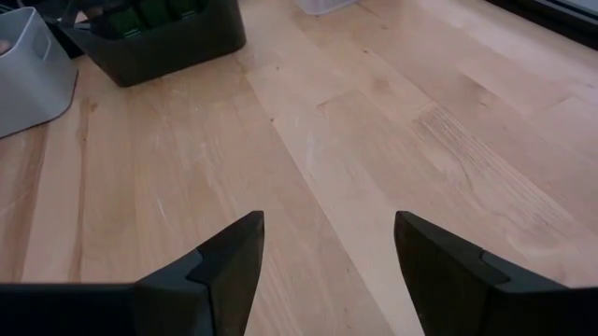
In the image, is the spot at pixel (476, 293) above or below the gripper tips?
below
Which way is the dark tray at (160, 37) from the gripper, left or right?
left
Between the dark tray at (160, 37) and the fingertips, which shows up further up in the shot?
the dark tray at (160, 37)
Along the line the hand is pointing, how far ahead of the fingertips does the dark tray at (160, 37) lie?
approximately 277 mm
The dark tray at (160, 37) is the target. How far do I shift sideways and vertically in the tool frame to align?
left 172 mm; up 77 mm
